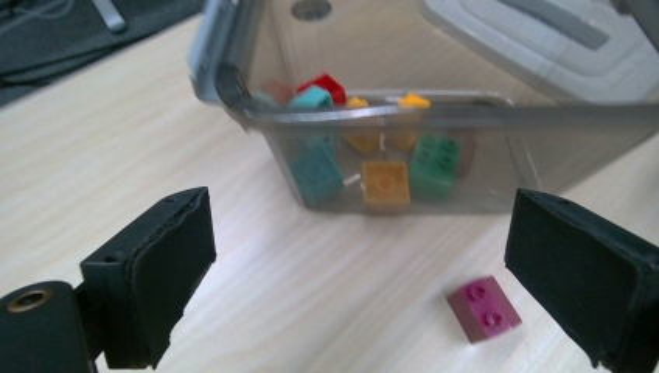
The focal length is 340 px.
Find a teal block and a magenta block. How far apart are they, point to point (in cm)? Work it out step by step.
Teal block: pixel (432, 165), depth ≈ 18.6 cm
Magenta block: pixel (488, 317), depth ≈ 19.0 cm
Offset in the image plane ≈ 9.2 cm
Depth offset = 19.0 - 18.6 = 0.4 cm
Distance = sqrt(offset in the image plane^2 + depth offset^2) = sqrt(9.2^2 + 0.4^2) = 9.2 cm
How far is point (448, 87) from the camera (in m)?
0.323
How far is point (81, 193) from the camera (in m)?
0.281
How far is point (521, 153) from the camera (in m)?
0.171
